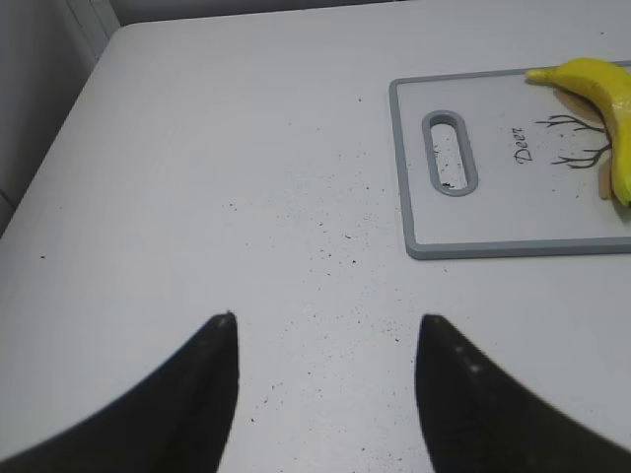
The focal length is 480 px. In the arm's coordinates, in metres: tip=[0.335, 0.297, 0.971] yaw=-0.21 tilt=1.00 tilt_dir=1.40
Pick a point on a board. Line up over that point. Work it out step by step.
Board: pixel (513, 246)
Spot straight below the gripper: below the picture
Error right in the picture ≈ 0.134 m
Error up in the picture ≈ 0.166 m
Picture right, in the arm's axes = (cos(yaw), sin(yaw)) = (cos(-0.21), sin(-0.21)) = (0.978, -0.208)
Picture up, in the arm's axes = (-sin(yaw), cos(yaw)) = (0.208, 0.978)
Move = error right · picture right + error up · picture up = 0.134 · (0.978, -0.208) + 0.166 · (0.208, 0.978) = (0.166, 0.134) m
New position = tip + move = (0.335, 0.297) + (0.166, 0.134) = (0.501, 0.431) m
Length of the move = √(0.166² + 0.134²) = 0.213 m
Already lined up (within 0.02 m)? 0.213 ≥ 0.02, so no
